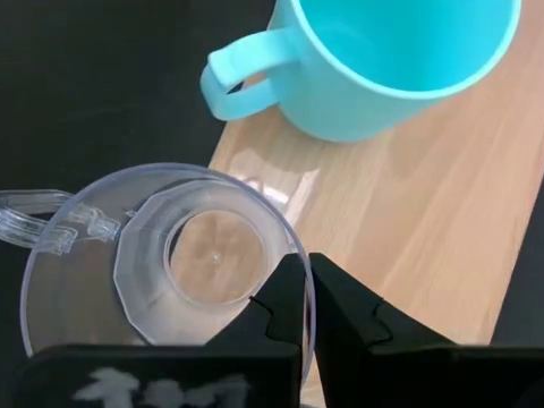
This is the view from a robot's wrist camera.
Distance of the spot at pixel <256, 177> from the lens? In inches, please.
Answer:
I'd estimate 8.3 in.
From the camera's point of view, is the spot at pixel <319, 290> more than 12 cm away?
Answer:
No.
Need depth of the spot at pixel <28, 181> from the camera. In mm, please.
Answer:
Roughly 229 mm.
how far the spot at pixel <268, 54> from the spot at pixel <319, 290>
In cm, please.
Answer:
About 8.9 cm apart.
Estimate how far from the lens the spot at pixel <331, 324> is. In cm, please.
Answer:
About 7.7 cm.
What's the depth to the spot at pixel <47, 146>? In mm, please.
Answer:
Depth: 233 mm.
